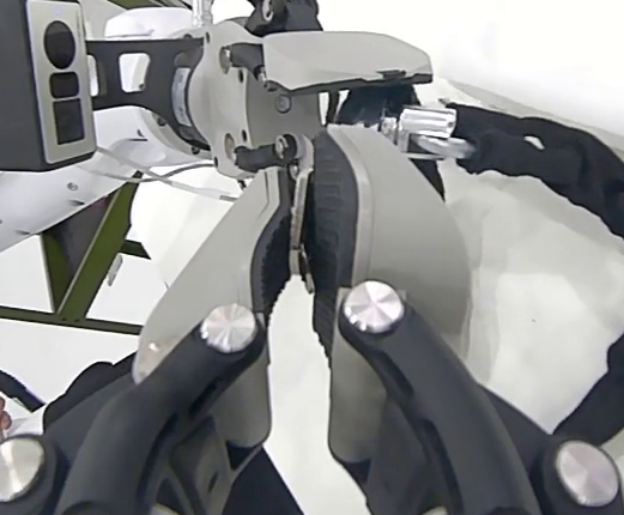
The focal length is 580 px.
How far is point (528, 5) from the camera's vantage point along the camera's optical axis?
0.862ft

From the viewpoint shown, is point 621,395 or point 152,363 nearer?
point 152,363

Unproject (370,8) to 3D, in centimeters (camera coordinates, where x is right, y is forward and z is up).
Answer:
(4.0, 40.6, 18.4)

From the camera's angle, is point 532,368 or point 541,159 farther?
point 532,368

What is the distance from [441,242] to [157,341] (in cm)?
5.0

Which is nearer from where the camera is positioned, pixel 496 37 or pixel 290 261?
pixel 290 261

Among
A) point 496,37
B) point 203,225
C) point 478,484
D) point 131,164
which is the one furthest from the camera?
point 203,225

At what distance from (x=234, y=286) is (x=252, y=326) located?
1.2 centimetres

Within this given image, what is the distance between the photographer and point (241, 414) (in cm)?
9.4

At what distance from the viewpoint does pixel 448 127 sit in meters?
0.20

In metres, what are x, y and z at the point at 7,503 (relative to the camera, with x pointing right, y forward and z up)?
(-0.036, 0.072, -0.029)

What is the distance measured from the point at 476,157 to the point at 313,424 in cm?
24.3

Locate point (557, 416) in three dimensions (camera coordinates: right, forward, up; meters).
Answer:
(0.111, 0.272, -0.073)

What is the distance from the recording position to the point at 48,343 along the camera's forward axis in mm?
2608

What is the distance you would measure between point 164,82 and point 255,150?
0.09 metres

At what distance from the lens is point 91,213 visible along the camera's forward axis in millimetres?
1144

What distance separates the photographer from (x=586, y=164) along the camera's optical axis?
20.7 centimetres

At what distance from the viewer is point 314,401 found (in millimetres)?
396

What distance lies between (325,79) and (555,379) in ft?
0.60

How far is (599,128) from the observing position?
9.02 inches

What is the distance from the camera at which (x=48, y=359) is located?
8.404 feet

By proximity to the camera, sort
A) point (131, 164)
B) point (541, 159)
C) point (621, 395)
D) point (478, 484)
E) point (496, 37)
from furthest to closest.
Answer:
point (131, 164), point (496, 37), point (621, 395), point (541, 159), point (478, 484)

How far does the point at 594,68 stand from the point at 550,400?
0.15 meters
